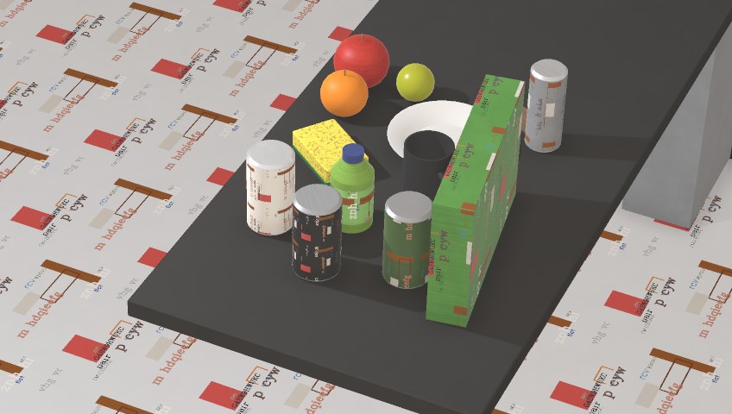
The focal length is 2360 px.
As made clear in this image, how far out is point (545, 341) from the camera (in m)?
4.433

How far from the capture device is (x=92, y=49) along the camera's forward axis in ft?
16.843

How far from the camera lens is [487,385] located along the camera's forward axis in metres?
3.028

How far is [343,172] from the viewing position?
3.209 metres

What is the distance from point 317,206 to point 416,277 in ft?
0.554

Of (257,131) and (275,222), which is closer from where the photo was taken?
(275,222)

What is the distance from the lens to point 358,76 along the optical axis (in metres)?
3.449

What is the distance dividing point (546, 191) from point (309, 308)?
0.422m

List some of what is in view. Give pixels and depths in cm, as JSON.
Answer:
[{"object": "ball", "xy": [415, 82], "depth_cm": 346.6}, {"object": "can", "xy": [545, 105], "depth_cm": 335.8}]

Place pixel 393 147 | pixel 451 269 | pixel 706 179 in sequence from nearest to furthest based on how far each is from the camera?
pixel 451 269
pixel 393 147
pixel 706 179

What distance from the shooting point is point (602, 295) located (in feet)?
14.897

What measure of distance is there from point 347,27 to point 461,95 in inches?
68.23

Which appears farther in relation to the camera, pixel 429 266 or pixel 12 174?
pixel 12 174

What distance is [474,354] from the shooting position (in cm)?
307.3

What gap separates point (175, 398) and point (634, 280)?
0.937 metres

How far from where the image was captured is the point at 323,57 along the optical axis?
5.135 meters

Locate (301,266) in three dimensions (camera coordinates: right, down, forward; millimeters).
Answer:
(-86, 79, 3164)

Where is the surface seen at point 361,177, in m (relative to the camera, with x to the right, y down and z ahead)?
(-0.006, -0.040, 3.209)
